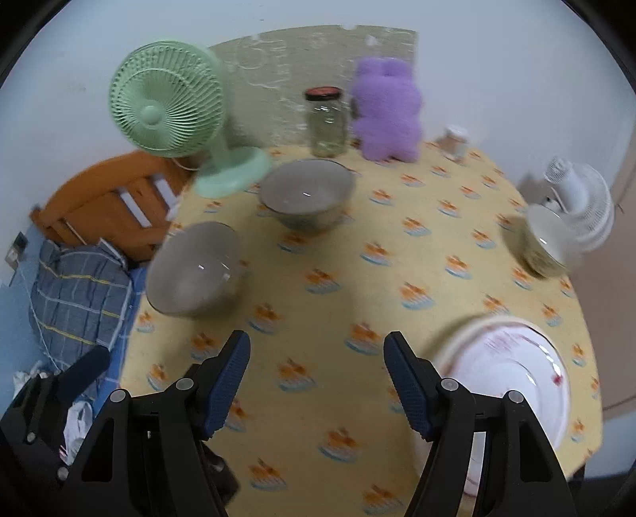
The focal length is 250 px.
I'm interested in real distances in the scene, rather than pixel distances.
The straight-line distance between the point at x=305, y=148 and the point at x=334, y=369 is 45 centimeters.
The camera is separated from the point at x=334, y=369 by 24 centimeters.
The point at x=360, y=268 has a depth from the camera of 30 centimeters.
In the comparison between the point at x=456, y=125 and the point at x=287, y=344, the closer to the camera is the point at x=287, y=344.
